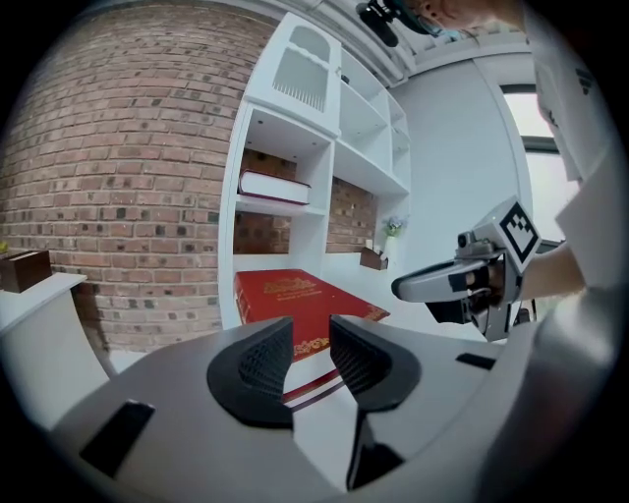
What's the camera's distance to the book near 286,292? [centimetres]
~24.7 cm

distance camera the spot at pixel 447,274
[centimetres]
~10.9 cm

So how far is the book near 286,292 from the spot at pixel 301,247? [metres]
~0.313 m

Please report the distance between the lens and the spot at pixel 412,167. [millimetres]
~804 mm

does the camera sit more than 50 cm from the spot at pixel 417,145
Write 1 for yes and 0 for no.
1

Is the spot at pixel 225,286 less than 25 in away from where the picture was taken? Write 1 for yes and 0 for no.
1

